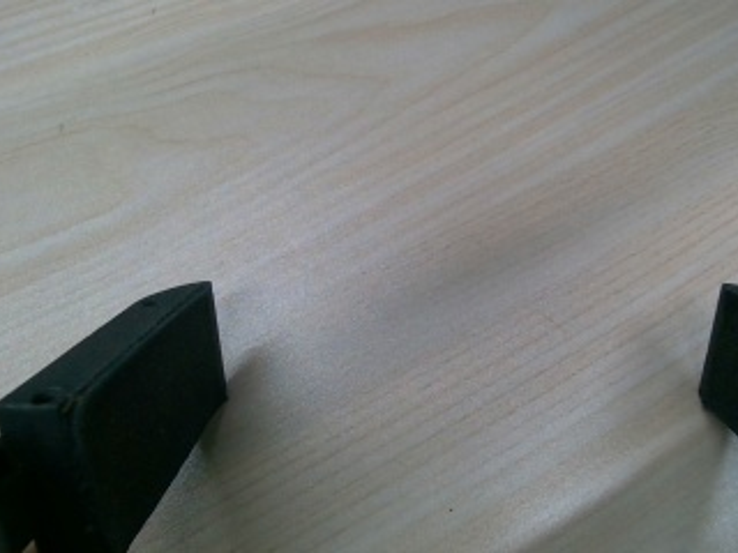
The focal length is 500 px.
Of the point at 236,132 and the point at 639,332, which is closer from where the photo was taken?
the point at 639,332

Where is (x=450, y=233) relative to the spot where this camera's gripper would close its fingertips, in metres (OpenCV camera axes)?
(-0.001, -0.017, 0.001)

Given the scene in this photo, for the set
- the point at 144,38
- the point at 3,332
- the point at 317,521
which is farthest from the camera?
the point at 144,38

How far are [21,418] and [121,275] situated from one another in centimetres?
6.2

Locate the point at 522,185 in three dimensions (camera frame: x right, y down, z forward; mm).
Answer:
(37, -22, 117)

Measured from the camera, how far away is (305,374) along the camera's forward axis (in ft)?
0.334

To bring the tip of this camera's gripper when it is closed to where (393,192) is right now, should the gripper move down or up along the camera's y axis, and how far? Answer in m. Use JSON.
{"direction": "up", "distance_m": 0.028}

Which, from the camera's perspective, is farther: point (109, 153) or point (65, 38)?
point (65, 38)

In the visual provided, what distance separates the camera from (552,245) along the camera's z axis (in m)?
0.109

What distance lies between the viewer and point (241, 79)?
0.456ft

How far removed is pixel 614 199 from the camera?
11.3 centimetres

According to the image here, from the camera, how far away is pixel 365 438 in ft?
0.312

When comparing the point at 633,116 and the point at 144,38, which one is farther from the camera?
the point at 144,38

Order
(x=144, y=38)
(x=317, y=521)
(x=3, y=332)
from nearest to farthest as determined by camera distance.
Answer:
(x=317, y=521)
(x=3, y=332)
(x=144, y=38)

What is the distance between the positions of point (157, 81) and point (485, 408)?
0.396ft

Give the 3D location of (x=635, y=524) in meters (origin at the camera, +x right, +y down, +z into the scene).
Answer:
(0.047, 0.044, 0.084)

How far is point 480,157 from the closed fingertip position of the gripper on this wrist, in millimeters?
38

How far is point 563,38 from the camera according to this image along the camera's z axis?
137mm

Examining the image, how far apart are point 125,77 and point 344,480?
0.121 metres

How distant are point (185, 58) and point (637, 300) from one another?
133mm

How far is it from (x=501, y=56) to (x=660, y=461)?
0.355 ft

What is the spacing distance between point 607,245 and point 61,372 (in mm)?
103

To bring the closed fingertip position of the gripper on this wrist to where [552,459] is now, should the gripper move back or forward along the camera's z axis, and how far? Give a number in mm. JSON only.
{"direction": "back", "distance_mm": 22}

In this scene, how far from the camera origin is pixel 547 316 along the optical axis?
0.335 feet

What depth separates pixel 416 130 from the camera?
0.126 metres

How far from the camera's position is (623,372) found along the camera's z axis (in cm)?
9.5

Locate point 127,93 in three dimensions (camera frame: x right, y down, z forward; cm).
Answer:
(-6.4, -4.9, 14.0)
